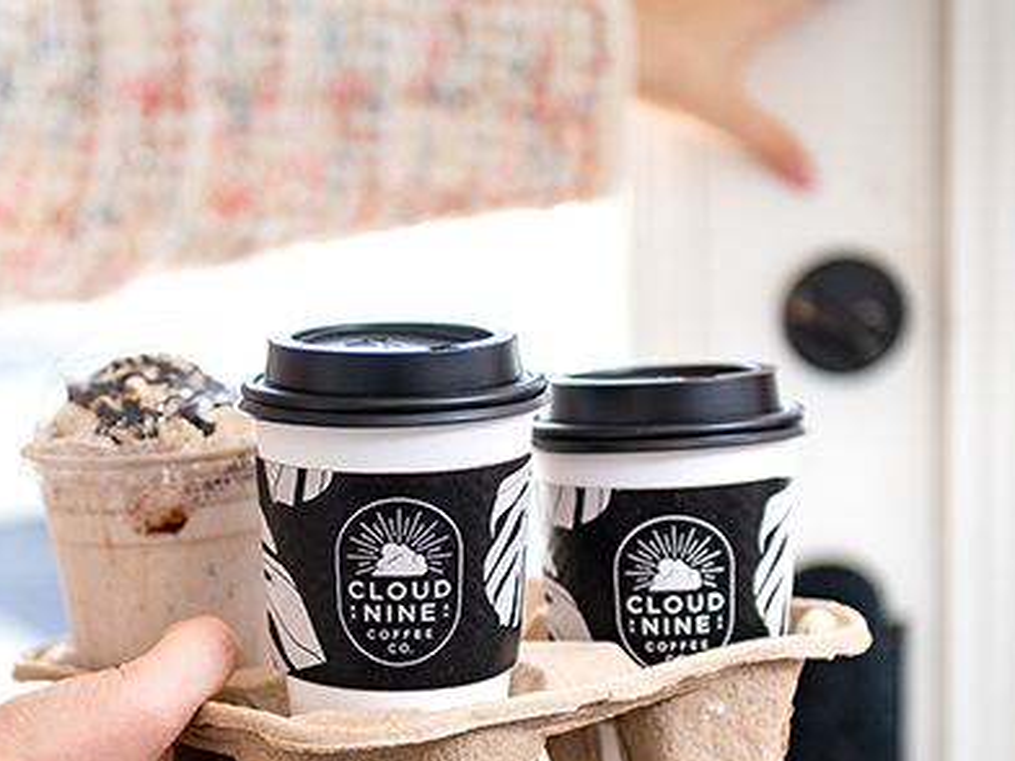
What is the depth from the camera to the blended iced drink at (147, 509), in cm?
112.2
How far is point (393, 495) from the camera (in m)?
1.028
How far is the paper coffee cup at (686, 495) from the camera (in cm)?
107.6
